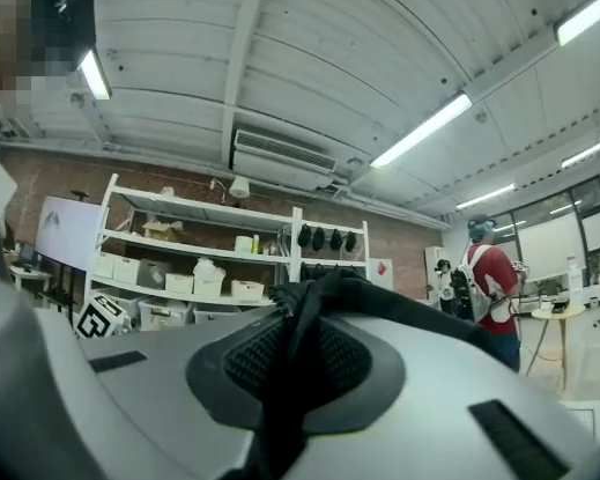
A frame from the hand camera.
### Which one is deeper in the image, point column 443, row 144 or point column 398, row 213? Return JSON.
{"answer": "point column 398, row 213"}

### Checking: how far is point column 330, row 98 from point column 353, row 178 (m)? Return JSON.
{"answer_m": 1.45}

### What depth would a depth sensor at the camera report for point column 330, row 98 (m)? Return JSON.
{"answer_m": 1.42}

### the depth at point column 353, row 178 (m)? Return JSON.
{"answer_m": 2.69}

